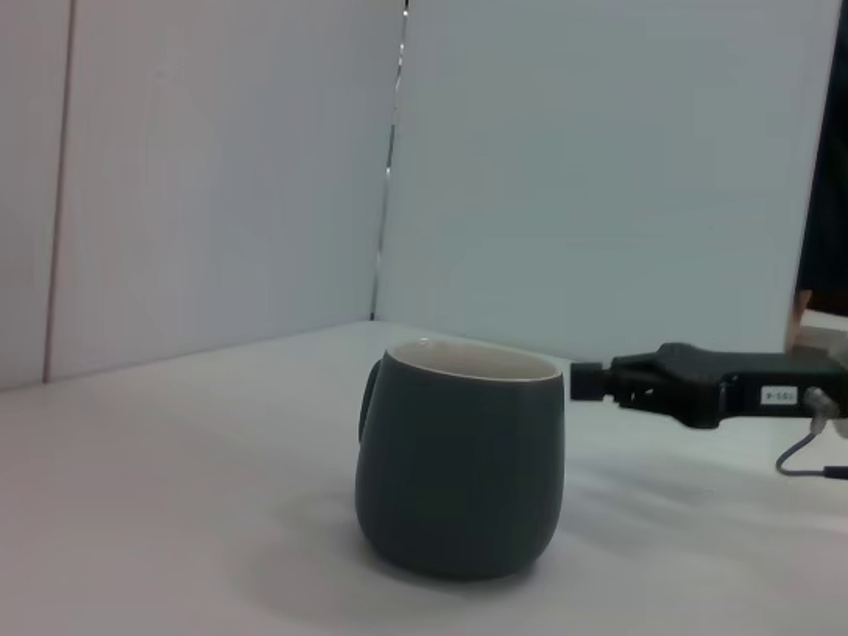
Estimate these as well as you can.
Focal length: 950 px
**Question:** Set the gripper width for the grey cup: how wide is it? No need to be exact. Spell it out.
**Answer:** nine centimetres

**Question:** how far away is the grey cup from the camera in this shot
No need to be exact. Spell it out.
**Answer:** forty centimetres

